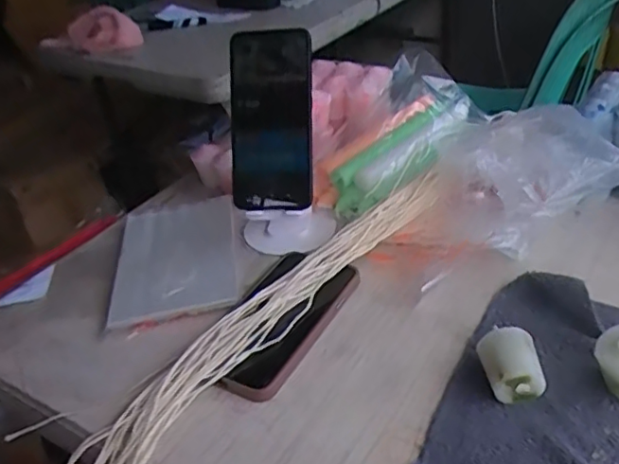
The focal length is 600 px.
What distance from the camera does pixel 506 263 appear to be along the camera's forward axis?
527mm

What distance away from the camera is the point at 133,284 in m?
0.551

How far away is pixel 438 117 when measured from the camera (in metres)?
0.697

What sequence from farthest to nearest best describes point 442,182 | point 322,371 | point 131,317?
point 442,182 > point 131,317 > point 322,371

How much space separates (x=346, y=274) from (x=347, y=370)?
10.1 centimetres

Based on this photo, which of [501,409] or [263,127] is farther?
[263,127]

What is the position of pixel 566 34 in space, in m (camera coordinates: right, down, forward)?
(0.446, -0.343, 1.040)

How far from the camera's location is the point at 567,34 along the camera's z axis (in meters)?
1.040

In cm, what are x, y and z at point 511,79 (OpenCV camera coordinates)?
(66.9, -50.6, 198.2)

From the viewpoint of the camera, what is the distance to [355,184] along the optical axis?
24.53 inches

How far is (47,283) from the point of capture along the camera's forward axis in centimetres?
59.8

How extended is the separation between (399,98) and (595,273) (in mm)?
329

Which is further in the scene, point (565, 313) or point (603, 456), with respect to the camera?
point (565, 313)

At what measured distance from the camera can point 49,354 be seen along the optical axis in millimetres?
518

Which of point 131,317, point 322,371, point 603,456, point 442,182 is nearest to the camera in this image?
point 603,456

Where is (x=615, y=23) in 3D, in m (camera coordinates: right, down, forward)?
(0.920, -0.627, 1.798)

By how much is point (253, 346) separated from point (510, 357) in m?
0.191

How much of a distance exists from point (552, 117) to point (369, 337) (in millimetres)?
256

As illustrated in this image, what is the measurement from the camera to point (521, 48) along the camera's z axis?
1.928m

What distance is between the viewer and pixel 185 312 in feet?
1.723

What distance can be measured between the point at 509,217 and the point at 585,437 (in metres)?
0.211

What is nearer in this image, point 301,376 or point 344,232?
point 301,376

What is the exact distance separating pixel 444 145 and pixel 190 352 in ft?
1.016
